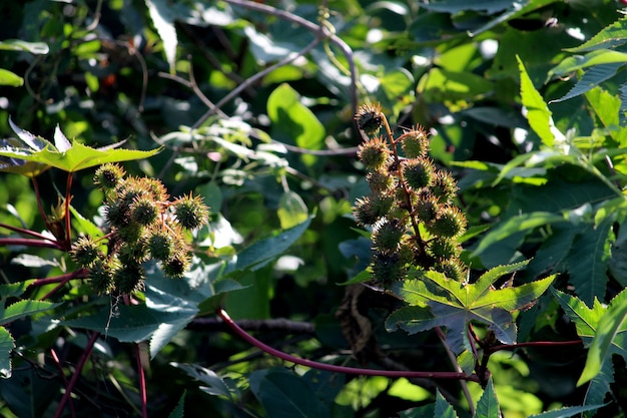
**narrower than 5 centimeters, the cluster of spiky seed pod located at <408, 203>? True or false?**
False.

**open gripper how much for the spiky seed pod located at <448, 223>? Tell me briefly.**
To fit around the spiky seed pod located at <448, 223>, the fingers should spread 2.5 centimeters.

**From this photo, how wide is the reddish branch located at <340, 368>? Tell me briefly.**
Width-wise, the reddish branch located at <340, 368> comes in at 0.4 centimeters.

